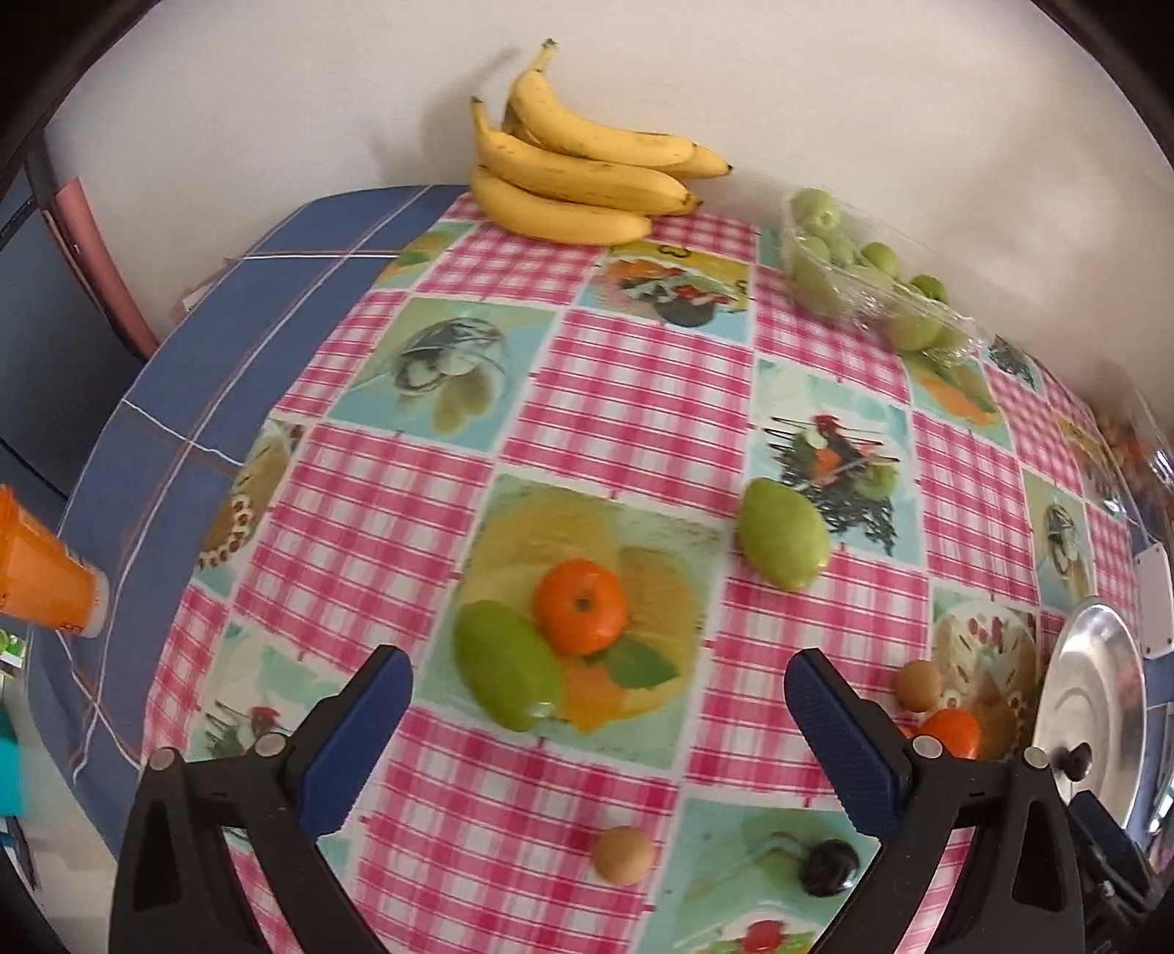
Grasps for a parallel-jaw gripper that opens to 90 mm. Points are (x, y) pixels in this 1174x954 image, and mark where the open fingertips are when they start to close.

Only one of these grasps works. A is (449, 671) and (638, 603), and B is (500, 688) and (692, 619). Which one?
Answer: A

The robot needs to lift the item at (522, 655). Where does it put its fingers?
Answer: [[516, 575], [586, 729]]

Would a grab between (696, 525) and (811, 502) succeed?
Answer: Yes

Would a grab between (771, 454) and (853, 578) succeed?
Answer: No

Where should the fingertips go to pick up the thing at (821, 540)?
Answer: [[747, 474], [790, 616]]

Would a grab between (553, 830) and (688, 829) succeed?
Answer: Yes

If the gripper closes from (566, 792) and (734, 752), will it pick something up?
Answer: No

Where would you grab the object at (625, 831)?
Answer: [[565, 860], [675, 833]]

